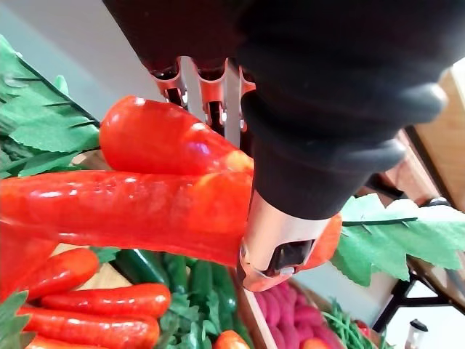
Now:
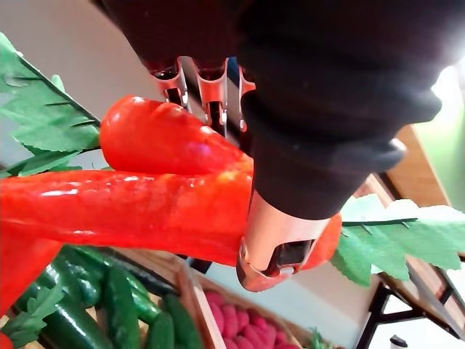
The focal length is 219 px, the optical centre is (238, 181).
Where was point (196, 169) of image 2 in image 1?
moved
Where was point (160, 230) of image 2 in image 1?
moved
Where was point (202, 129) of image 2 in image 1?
moved
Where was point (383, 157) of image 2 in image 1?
on the gripper
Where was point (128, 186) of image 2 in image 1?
moved
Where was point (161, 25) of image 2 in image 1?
on the gripper
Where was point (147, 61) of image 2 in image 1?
on the gripper
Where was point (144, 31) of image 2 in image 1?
on the gripper
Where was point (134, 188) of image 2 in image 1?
moved
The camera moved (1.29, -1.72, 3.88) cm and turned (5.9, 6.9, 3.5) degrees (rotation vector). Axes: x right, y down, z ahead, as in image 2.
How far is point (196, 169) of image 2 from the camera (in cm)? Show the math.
Same point in image 1: it moved, so can't triangulate
Depth by eye ≈ 12.4 cm
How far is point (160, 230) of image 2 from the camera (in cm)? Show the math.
Same point in image 1: it moved, so can't triangulate
Depth by eye ≈ 11.3 cm
